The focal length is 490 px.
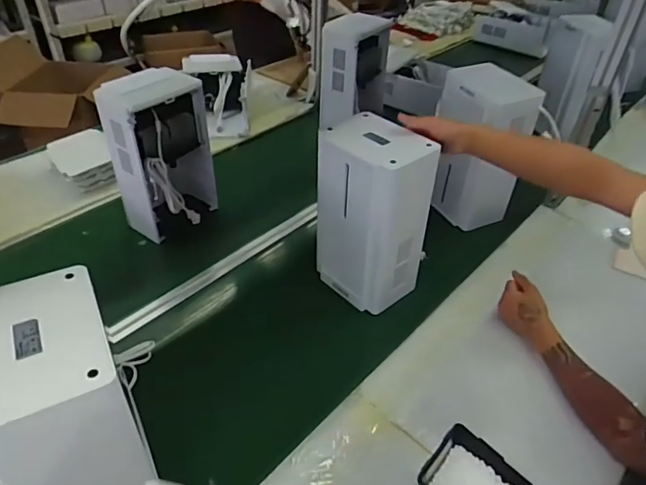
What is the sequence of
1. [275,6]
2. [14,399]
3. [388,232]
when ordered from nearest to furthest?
[14,399] < [388,232] < [275,6]

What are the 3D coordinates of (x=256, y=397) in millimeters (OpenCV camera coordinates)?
(-120, 281, 888)

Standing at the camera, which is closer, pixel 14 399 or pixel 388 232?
pixel 14 399

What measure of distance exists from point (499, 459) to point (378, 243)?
397mm

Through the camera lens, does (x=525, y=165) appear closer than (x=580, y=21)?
Yes

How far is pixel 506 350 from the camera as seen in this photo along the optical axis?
0.941 metres

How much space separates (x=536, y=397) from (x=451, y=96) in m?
0.679

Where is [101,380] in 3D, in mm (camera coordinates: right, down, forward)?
(-215, 134, 475)

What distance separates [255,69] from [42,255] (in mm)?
1198

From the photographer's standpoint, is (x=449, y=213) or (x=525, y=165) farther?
(x=449, y=213)

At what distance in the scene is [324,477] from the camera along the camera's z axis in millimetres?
710

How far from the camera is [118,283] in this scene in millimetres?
1189

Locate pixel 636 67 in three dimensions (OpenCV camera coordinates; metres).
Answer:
(1.287, -0.721, 2.006)

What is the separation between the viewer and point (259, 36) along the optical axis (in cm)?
199.4

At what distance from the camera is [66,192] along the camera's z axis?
4.440 ft

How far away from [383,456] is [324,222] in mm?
452

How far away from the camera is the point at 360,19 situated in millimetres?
1400

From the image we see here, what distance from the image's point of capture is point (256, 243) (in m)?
1.132

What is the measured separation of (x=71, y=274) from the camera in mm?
585

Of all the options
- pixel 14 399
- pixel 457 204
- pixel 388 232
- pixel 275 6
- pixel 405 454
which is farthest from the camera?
pixel 275 6

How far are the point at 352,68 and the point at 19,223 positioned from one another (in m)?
1.009

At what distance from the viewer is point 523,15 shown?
222.6 centimetres

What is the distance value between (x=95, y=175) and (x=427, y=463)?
1.072 m
